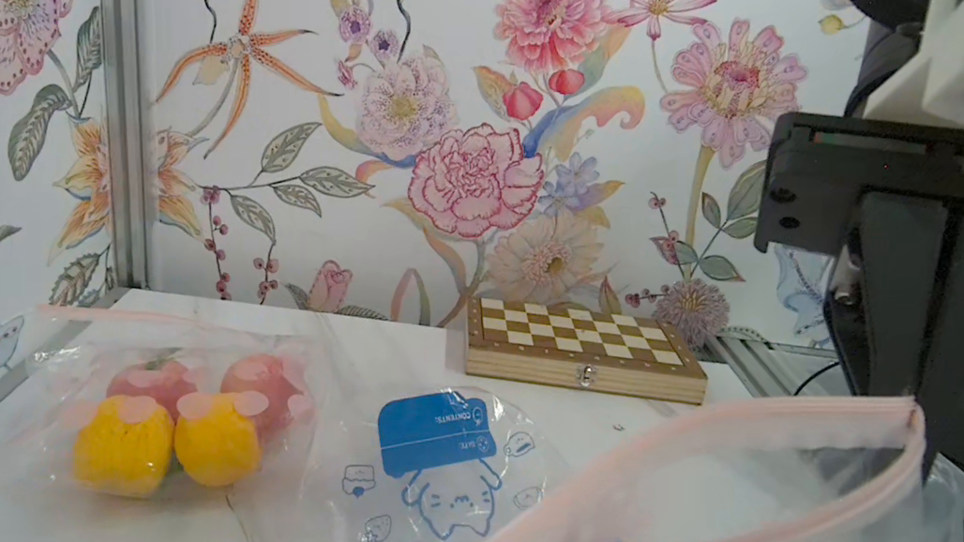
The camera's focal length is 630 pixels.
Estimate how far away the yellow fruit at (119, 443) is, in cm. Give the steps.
Physical size ≈ 6.3 cm
Opposite edges: (77, 438), (171, 451)
Size in pixels = √((171 − 77)² + (451 − 438)²) = 95 px
Distance from the camera = focal length × physical size / size in pixels = 630 × 6.3 / 95 = 41.8 cm
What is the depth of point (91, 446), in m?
0.417
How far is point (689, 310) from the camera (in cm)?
78.6
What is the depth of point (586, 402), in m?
0.620
